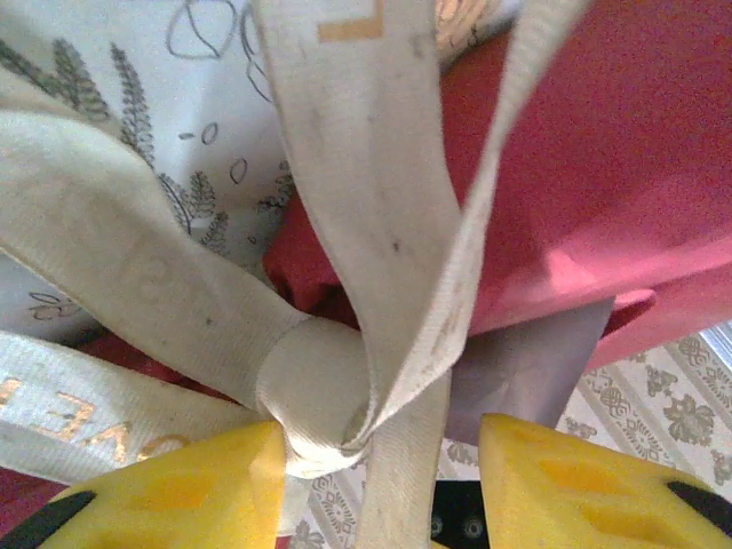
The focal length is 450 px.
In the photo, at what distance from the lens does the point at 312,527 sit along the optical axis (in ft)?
2.064

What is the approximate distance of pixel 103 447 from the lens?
8.4 cm

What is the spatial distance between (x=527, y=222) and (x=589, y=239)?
0.036 ft

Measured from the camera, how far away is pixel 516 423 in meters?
0.084

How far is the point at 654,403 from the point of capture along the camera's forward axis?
0.633m

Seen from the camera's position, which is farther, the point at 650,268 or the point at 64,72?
the point at 650,268

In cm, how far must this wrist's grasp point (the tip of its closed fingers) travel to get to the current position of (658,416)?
69.3

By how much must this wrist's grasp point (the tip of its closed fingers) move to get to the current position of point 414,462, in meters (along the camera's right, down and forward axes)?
(0.007, 0.003, -0.005)

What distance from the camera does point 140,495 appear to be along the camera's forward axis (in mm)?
64

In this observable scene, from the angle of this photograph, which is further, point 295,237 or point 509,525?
point 295,237

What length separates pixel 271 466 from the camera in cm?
7.8

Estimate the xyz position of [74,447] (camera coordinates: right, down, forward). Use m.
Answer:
(-0.055, 0.032, 0.082)

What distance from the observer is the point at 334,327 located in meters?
0.089

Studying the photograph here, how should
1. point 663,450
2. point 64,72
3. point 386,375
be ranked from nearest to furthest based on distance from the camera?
point 64,72 < point 386,375 < point 663,450

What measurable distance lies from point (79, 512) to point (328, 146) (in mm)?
64

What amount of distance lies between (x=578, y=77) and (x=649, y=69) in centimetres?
1.1

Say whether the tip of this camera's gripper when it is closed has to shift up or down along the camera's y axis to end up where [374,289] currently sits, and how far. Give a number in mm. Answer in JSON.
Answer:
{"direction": "up", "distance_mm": 32}

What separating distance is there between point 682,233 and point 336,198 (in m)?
0.059

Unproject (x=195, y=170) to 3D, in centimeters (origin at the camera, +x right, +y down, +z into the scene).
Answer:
(-3.2, -1.9, 8.0)

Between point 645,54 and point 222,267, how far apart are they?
0.085 metres

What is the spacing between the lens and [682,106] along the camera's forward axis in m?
0.074

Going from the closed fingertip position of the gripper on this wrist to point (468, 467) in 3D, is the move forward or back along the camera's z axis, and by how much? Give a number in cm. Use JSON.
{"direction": "forward", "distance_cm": 54.2}

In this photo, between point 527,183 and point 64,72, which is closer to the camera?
point 64,72

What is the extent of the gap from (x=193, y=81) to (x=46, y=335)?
0.238 feet

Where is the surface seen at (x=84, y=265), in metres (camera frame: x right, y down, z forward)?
(-0.047, -0.002, 0.073)

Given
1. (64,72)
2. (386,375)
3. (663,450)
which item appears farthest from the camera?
(663,450)

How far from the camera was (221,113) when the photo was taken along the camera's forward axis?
7.2 centimetres
